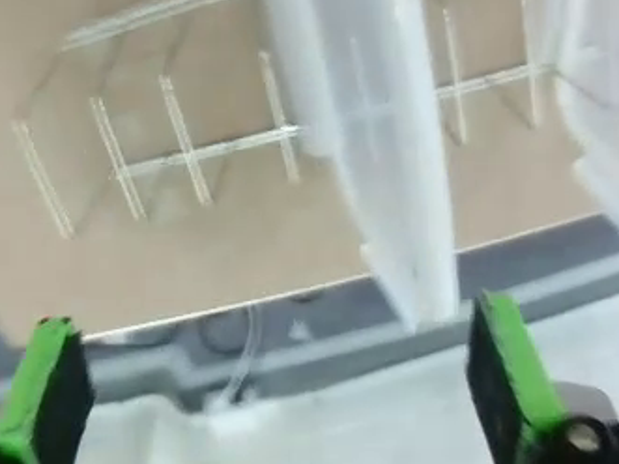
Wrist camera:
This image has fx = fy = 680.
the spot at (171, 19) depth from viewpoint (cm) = 35.2
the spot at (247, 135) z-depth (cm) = 39.5
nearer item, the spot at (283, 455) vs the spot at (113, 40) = spot at (113, 40)
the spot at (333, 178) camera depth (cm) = 41.2
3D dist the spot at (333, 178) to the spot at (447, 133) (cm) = 7.4
